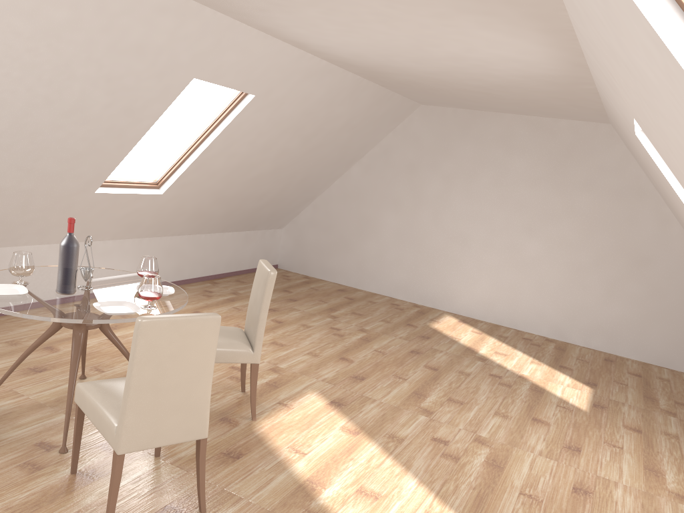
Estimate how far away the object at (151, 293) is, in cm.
333.6
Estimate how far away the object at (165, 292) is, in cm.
367.7
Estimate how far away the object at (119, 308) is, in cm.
320.1
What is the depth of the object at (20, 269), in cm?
341.6
